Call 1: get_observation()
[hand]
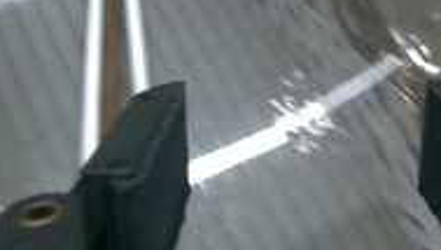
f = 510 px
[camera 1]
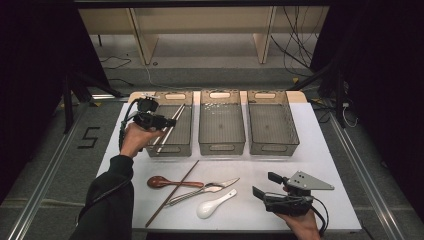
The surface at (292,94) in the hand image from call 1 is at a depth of 0.238 meters.
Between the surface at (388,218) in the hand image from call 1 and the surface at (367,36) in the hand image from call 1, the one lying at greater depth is the surface at (388,218) in the hand image from call 1.
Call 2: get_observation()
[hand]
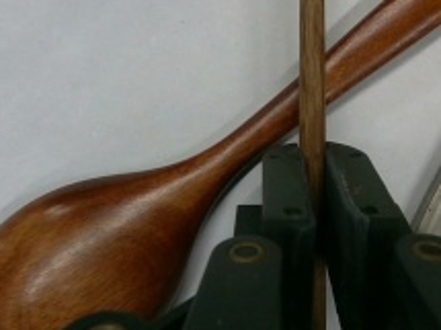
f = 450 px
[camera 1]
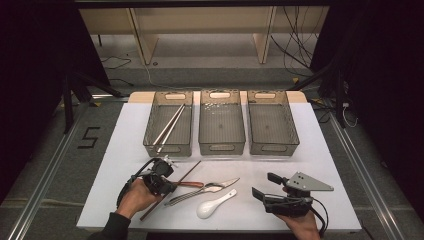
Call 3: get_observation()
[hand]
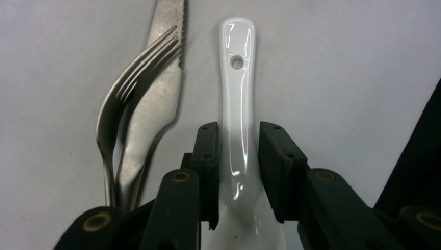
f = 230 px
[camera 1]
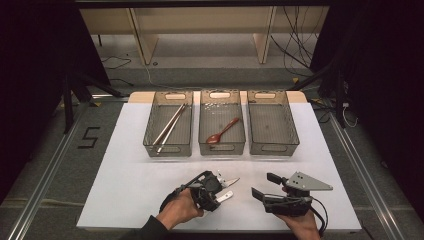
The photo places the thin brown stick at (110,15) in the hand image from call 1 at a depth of 0.245 meters.
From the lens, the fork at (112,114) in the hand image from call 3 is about 0.099 meters away.
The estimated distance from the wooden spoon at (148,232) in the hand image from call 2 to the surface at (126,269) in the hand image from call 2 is 0.010 meters.
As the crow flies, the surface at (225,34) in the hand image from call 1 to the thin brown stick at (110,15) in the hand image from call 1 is 0.055 meters.
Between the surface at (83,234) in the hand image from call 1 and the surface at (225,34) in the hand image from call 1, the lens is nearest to the surface at (83,234) in the hand image from call 1.
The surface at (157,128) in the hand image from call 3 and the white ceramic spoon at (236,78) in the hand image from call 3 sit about 0.045 meters from each other.
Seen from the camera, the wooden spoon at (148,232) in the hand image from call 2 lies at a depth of 0.108 meters.
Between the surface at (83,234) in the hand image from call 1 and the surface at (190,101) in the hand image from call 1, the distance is 0.170 meters.
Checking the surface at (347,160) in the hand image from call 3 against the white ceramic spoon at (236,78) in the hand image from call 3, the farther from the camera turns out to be the surface at (347,160) in the hand image from call 3.
